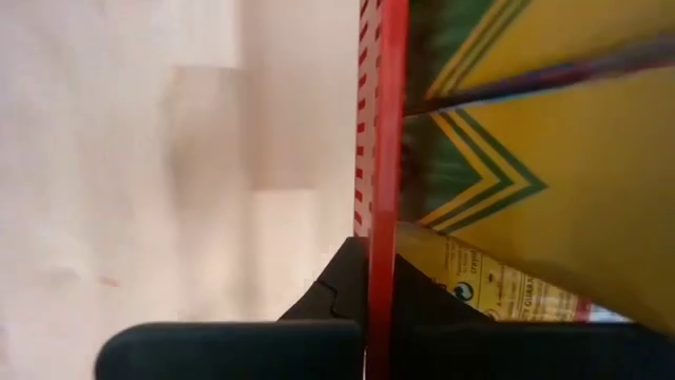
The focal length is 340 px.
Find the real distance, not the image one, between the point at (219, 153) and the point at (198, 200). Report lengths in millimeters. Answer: 32 millimeters
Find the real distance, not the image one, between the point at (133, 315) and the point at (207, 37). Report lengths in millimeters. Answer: 173 millimeters
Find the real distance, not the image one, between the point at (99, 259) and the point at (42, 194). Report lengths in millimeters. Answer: 45 millimeters
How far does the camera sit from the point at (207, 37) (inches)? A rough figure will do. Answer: 8 inches
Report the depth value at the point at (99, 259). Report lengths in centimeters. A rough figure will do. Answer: 20 centimeters
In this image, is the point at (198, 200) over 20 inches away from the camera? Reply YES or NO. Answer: NO
